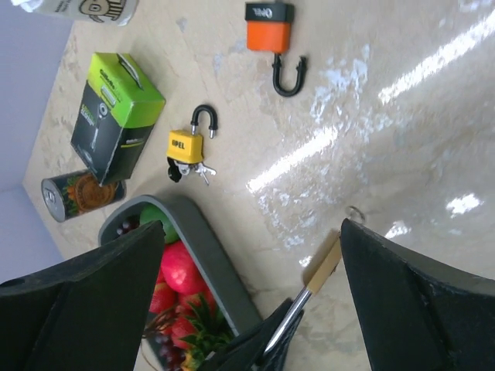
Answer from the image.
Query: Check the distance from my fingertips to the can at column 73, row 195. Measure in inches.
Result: around 16.9 inches
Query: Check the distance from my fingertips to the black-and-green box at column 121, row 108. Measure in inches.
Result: around 13.0 inches
